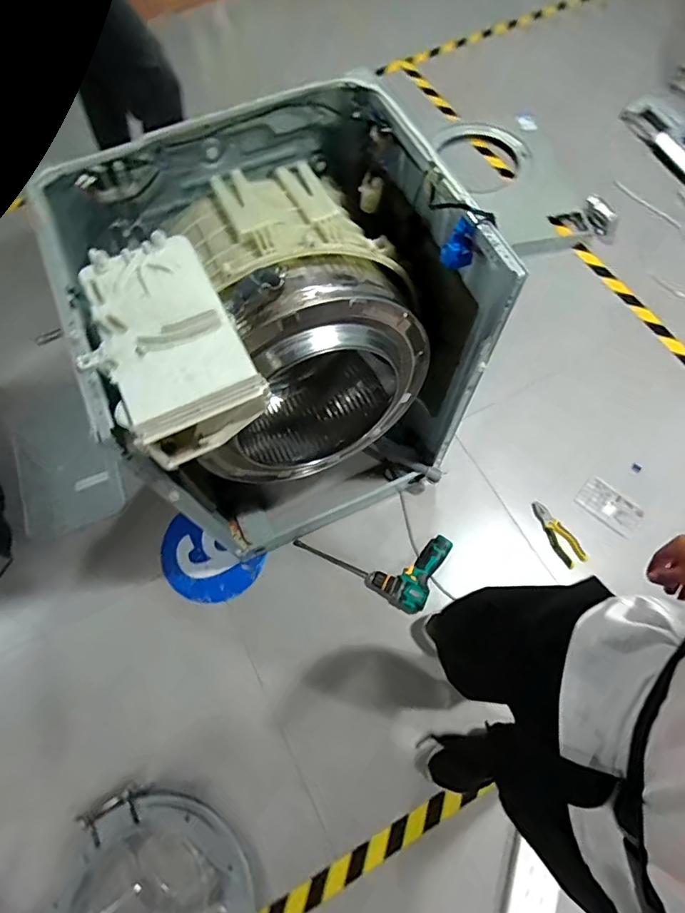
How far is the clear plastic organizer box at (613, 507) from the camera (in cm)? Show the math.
Opposite edges: (582, 487), (637, 526)
Actual span across the line of sight ~ 19.0 cm
Span in pixels = sqrt((637 - 582)**2 + (526 - 487)**2) = 67 px
Focal length ~ 470 px
Distance from the camera = focal length * actual span / span in pixels = 470 * 19.0 / 67 = 133.3 cm
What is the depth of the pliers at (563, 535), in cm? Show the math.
Opposite edges: (533, 501), (581, 563)
Actual span across the line of sight ~ 21.5 cm
Span in pixels = sqrt((581 - 533)**2 + (563 - 501)**2) = 78 px
Distance from the camera = focal length * actual span / span in pixels = 470 * 21.5 / 78 = 129.6 cm
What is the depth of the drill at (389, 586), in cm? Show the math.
Opposite edges: (294, 546), (450, 541)
Actual span across the line of sight ~ 41.8 cm
Span in pixels = sqrt((450 - 294)**2 + (546 - 541)**2) = 156 px
Distance from the camera = focal length * actual span / span in pixels = 470 * 41.8 / 156 = 125.9 cm
